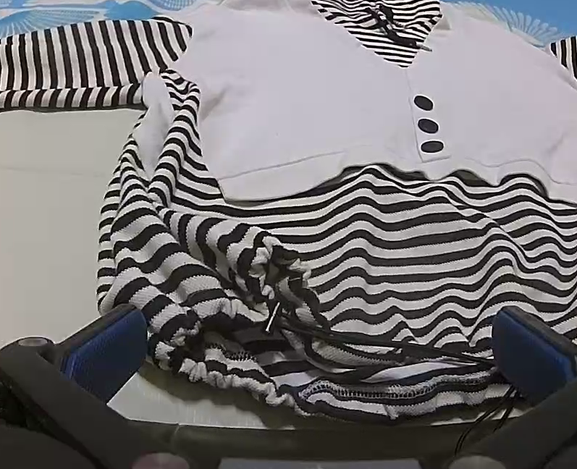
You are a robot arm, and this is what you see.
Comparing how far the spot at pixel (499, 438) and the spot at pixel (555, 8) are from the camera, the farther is the spot at pixel (555, 8).
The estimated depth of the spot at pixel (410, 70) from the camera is 57.3 cm.
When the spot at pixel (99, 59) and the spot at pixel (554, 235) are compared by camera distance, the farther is the spot at pixel (99, 59).
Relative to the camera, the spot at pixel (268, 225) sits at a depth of 37.6 cm.
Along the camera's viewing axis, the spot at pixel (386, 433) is 27.7 cm out.
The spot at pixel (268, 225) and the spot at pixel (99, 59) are 28.0 cm apart.
